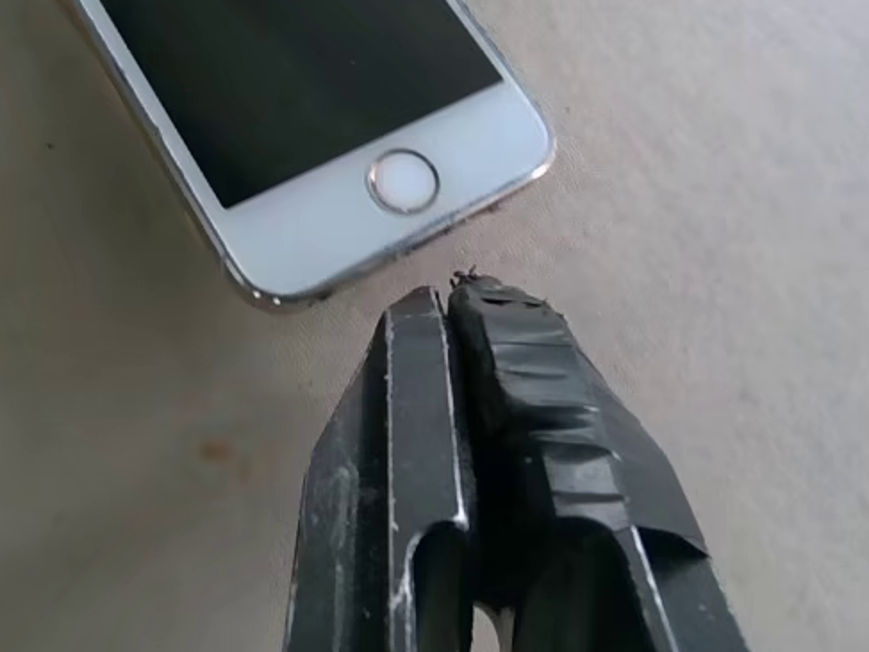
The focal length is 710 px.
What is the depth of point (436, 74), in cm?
12.0
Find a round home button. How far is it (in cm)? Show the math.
Pixel: (402, 177)
Endpoints: (379, 158), (427, 206)
Size in the image = sqrt((427 - 379)^2 + (206 - 158)^2) = 68 px
Actual size ≈ 1.1 cm
Depth = focal length * actual size / size in the image = 710 * 1.1 / 68 = 11.5 cm
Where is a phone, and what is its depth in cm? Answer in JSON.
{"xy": [331, 111], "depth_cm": 11.0}
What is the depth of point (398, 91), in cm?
11.6
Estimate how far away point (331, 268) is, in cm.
10.4
